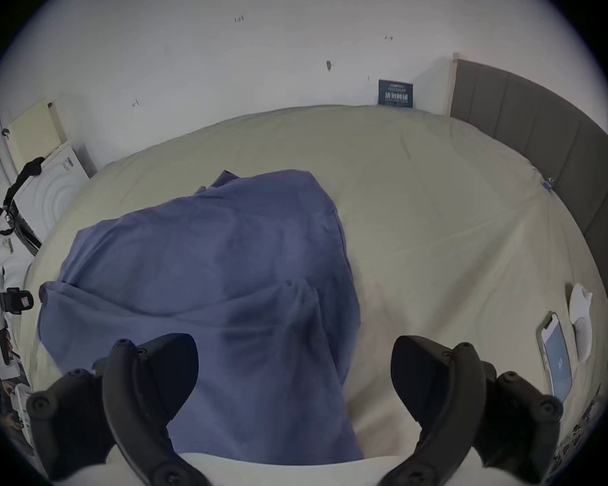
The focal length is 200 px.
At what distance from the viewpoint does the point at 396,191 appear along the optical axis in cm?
26.9

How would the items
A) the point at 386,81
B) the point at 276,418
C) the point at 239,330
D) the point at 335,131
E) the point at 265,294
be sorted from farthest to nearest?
the point at 386,81, the point at 335,131, the point at 265,294, the point at 239,330, the point at 276,418

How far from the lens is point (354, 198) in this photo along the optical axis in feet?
0.872

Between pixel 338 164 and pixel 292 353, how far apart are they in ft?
0.996

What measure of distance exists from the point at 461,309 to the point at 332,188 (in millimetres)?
232

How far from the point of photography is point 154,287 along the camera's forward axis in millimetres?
220

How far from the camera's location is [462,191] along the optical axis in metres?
0.258

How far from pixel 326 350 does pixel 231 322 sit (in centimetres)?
10.4

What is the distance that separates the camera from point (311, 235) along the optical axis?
0.226 meters

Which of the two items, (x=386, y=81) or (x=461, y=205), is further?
(x=386, y=81)

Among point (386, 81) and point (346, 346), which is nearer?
point (346, 346)

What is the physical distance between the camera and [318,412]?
0.380 feet

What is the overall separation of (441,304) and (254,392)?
7.62 inches

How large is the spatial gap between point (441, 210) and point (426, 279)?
0.124m

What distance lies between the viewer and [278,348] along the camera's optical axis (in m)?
0.160

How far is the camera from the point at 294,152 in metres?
0.375

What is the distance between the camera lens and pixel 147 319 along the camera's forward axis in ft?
0.628

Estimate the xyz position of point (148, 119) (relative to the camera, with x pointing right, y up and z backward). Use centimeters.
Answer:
(-80.4, 64.8, -67.2)

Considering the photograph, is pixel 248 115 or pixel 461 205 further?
pixel 248 115

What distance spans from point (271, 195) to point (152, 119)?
1.020 meters

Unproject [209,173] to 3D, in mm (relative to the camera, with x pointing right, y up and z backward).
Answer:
(-193, 144, -360)

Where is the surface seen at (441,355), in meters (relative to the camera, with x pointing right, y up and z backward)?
(0.065, -0.052, -0.068)

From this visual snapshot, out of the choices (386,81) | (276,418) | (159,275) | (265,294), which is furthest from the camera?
(386,81)
